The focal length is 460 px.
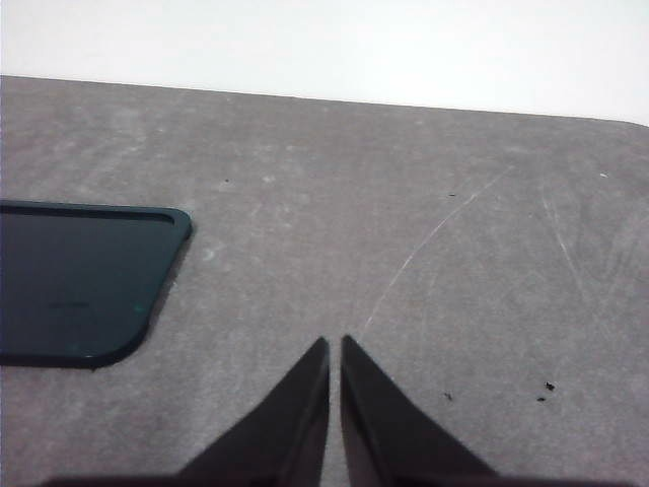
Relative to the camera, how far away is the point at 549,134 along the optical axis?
0.643m

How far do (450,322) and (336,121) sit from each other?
0.390m

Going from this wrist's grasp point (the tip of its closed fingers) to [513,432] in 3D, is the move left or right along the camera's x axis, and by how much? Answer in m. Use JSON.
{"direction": "right", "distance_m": 0.093}

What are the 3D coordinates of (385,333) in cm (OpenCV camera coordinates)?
(3.4, 5.8, 29.2)

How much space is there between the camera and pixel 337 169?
49.2 centimetres

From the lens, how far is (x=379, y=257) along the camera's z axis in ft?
1.190

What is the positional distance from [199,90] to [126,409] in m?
0.549

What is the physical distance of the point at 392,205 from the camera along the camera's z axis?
1.430 ft

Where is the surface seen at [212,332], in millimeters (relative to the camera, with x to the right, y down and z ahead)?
(-74, 55, 281)

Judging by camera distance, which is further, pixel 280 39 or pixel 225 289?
pixel 280 39

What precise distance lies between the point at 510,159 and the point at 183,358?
0.450 metres

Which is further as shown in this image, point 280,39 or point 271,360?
point 280,39

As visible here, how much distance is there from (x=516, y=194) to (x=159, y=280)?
0.358m

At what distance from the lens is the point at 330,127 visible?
60.0cm

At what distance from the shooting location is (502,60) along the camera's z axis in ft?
2.166

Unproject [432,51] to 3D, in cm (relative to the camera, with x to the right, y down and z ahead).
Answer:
(14.1, -27.1, 65.2)

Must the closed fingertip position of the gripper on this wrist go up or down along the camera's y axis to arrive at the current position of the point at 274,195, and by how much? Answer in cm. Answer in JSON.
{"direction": "up", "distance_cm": 7.4}

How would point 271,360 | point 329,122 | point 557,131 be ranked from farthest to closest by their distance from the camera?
point 557,131 > point 329,122 > point 271,360

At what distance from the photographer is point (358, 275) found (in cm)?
34.0

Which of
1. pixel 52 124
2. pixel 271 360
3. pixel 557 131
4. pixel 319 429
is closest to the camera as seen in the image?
pixel 319 429

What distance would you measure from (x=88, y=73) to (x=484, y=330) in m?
0.657

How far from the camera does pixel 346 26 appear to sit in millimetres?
632

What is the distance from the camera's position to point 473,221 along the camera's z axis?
0.421 meters

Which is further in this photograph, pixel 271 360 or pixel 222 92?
pixel 222 92

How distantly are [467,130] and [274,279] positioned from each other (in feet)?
1.381

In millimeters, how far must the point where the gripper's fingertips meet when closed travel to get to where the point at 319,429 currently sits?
24

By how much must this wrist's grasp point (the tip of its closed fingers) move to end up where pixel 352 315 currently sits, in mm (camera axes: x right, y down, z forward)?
(12, 19, 181)
